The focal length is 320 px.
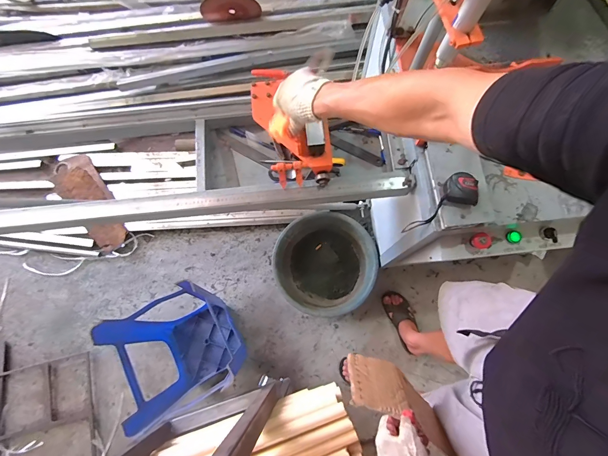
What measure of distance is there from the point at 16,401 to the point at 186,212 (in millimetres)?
1200

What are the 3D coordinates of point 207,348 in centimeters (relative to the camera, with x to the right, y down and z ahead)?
(-38.8, 48.1, 129.8)

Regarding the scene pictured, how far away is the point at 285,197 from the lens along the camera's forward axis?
2.640 ft

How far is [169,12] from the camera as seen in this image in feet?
4.876

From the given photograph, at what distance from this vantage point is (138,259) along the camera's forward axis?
1.404 m

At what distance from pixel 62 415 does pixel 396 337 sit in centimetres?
134.6

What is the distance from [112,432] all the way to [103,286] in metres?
0.570

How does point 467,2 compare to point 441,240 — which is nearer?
point 467,2

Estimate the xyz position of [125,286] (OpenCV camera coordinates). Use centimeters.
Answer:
(-76.3, 25.2, 138.6)

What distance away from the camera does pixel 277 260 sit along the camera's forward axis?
1.253 m

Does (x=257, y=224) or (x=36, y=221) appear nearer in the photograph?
(x=36, y=221)

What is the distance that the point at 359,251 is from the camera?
4.442ft

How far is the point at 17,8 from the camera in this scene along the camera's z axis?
149.5cm

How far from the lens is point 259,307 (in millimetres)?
1352

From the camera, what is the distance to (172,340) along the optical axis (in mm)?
1281

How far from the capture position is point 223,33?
1437 mm

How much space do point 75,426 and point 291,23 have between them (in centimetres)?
189.8

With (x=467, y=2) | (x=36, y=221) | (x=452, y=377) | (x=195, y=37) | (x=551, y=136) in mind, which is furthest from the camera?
(x=195, y=37)

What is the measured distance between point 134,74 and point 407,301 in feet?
5.042

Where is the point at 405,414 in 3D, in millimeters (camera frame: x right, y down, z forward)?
(177, 326, 566)

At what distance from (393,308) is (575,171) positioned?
111.9cm

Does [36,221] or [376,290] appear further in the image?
[376,290]

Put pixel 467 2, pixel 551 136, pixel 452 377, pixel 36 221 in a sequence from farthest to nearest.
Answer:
pixel 452 377, pixel 36 221, pixel 467 2, pixel 551 136
